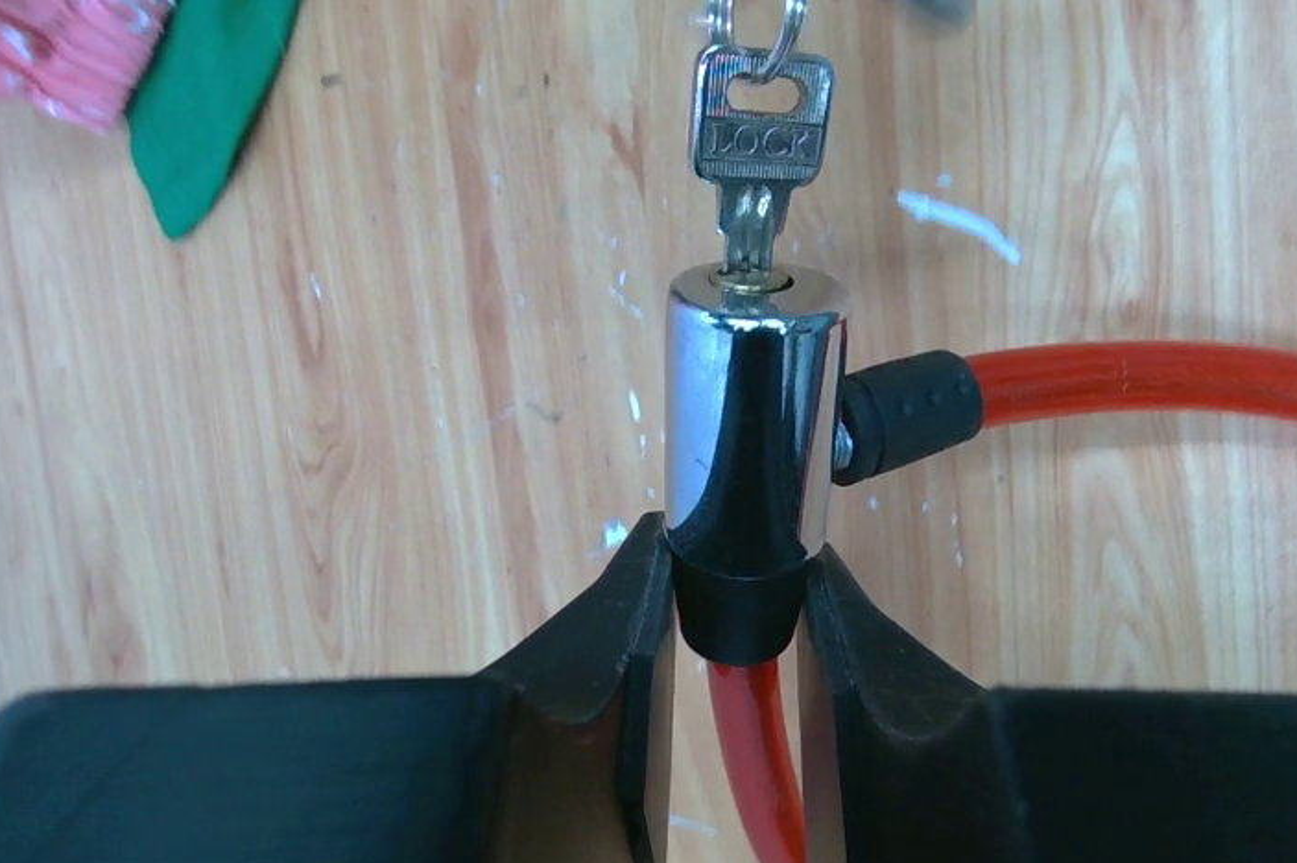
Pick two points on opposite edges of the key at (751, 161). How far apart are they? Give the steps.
Actual size ≈ 1.5 cm
Edge pixels: (692, 154), (818, 170)
Size in the image = √((818 − 692)² + (170 − 154)²) = 127 px
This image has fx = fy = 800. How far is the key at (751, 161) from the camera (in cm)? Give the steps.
Depth = focal length × actual size ÷ size in the image = 800 × 1.5 ÷ 127 = 9.4 cm
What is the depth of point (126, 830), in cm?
3.0
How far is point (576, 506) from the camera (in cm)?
25.5
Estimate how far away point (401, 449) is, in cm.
28.9
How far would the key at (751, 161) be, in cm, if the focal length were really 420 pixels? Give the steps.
Depth = focal length × actual size ÷ size in the image = 420 × 1.5 ÷ 127 = 5.0 cm
